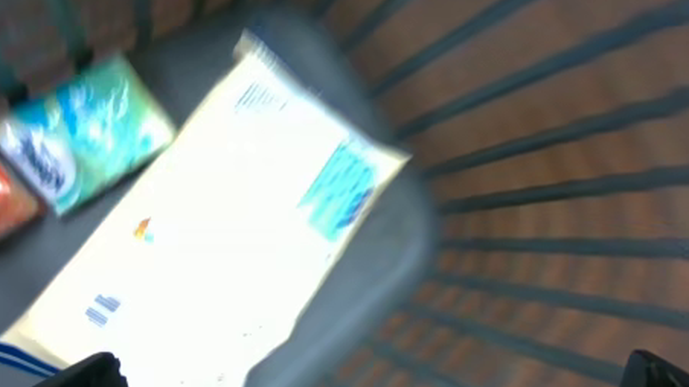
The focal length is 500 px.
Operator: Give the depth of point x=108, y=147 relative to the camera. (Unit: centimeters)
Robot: Around 28.2 centimeters.
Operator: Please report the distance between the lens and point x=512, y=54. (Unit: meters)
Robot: Around 0.246 meters.
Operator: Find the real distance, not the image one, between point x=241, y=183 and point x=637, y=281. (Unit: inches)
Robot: Around 8.9 inches.
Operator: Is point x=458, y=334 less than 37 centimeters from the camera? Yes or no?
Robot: Yes.
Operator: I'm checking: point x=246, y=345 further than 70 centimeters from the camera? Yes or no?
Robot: No.
